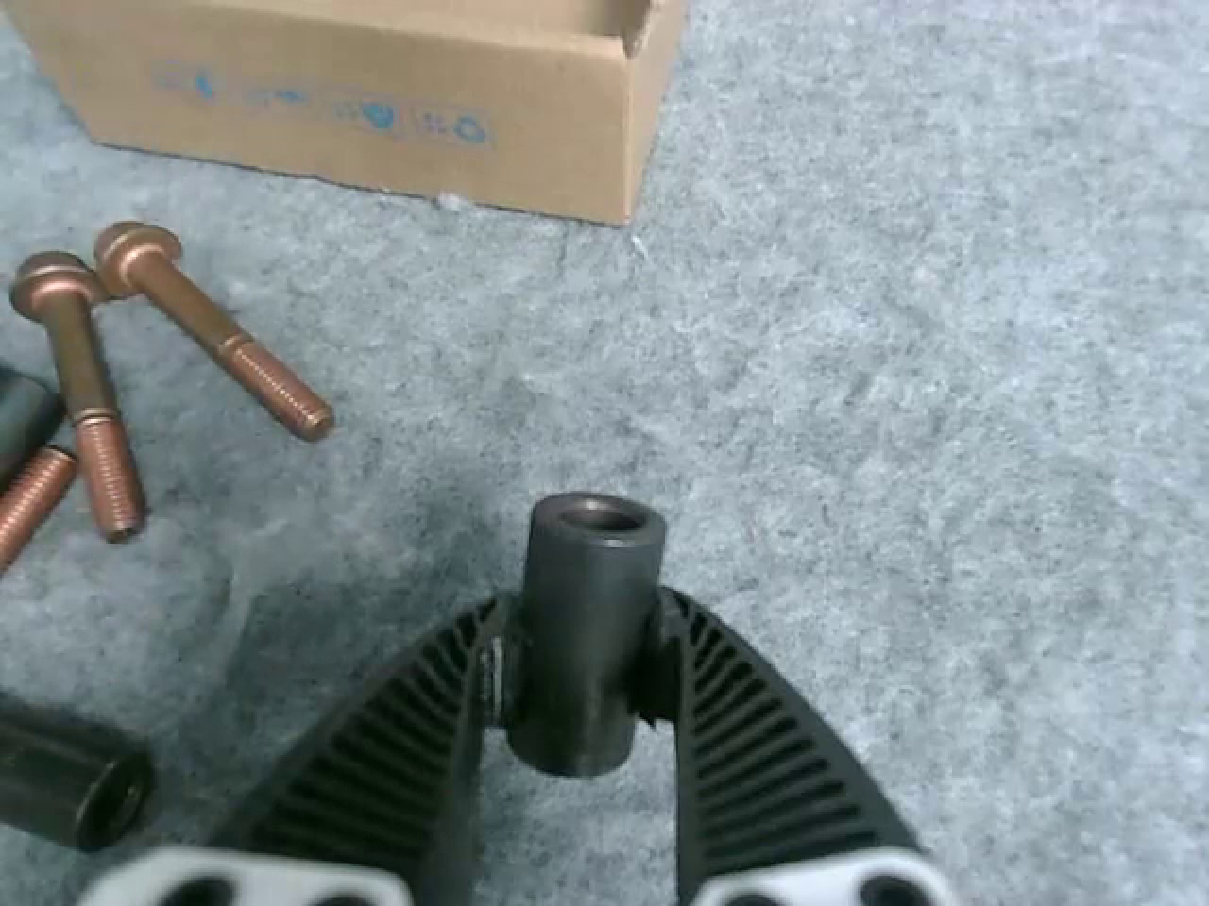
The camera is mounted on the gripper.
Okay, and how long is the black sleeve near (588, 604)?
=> 4.0 cm
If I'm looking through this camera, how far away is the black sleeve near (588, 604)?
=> 11.4 cm
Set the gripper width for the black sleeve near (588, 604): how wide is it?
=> 1.9 cm
